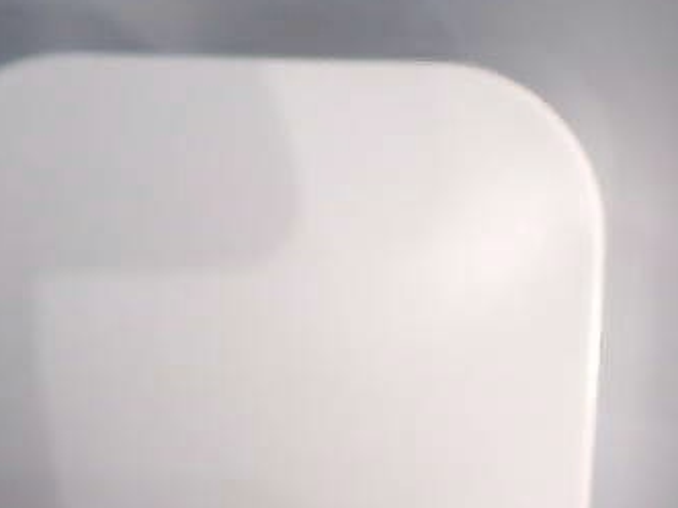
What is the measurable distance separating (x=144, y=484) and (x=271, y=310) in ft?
0.07

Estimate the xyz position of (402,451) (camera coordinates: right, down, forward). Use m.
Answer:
(0.006, 0.019, 0.088)

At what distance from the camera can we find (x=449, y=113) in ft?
0.28

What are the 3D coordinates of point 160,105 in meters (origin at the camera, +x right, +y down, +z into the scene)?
(-0.016, -0.013, 0.084)

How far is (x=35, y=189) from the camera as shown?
8.4 centimetres

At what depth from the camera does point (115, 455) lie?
88 millimetres

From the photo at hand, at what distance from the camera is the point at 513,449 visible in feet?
0.29

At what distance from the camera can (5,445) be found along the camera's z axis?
0.09 m

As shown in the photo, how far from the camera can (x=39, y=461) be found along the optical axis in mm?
88

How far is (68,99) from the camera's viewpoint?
8.3 centimetres

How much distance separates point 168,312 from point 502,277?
0.03 meters

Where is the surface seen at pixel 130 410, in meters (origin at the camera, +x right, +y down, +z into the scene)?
(-0.020, 0.015, 0.088)

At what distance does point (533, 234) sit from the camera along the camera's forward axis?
86mm

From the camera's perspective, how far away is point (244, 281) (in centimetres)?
8.6

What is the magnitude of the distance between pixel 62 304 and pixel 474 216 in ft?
0.13

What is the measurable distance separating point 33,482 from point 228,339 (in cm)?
2.3

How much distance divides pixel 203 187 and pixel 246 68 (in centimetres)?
1.1

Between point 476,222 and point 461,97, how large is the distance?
0.01 m
